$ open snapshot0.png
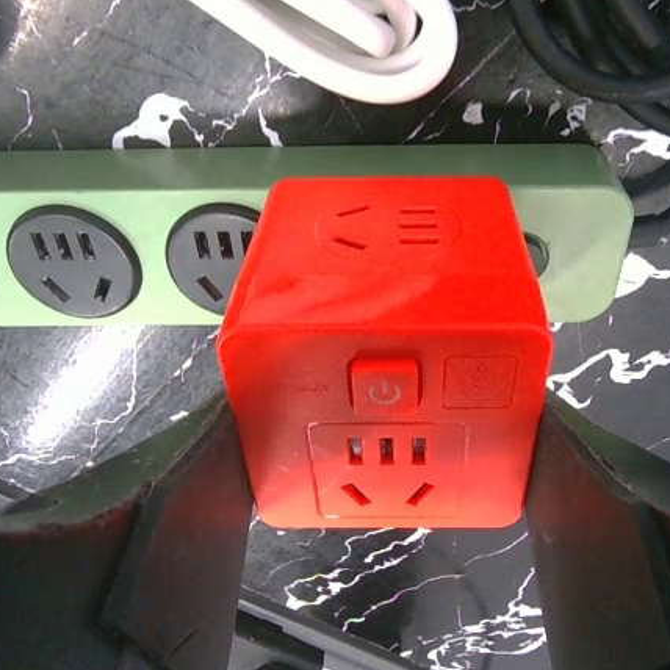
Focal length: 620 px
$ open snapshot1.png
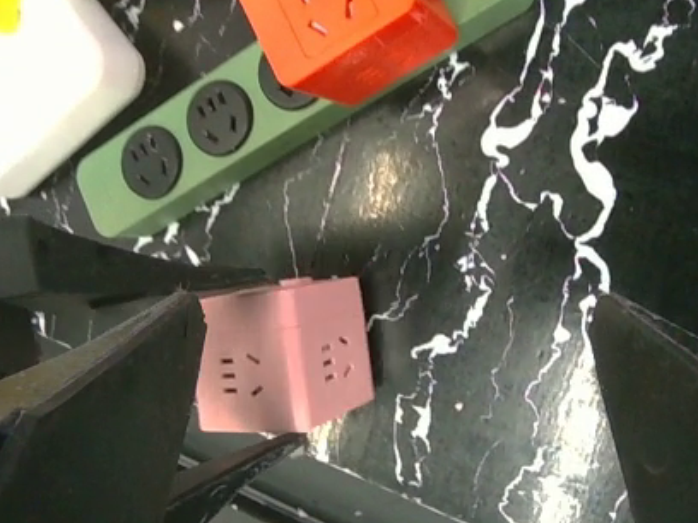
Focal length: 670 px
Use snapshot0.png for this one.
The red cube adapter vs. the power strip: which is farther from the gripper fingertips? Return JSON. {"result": "power strip"}
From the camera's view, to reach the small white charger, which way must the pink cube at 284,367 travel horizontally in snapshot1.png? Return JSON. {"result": "left"}
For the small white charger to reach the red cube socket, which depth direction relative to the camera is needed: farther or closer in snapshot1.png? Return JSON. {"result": "closer"}
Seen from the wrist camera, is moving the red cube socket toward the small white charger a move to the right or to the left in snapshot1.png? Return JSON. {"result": "left"}
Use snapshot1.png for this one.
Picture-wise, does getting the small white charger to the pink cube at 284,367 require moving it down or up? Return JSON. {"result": "down"}
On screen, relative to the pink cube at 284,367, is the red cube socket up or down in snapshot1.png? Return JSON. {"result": "up"}
